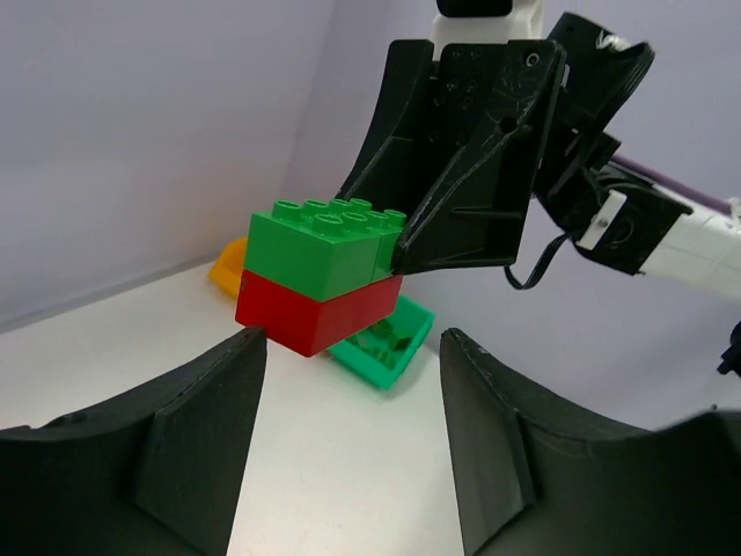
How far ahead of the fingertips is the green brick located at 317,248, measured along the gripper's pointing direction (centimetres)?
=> 1.1
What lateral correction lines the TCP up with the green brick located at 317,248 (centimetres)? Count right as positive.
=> -0.9
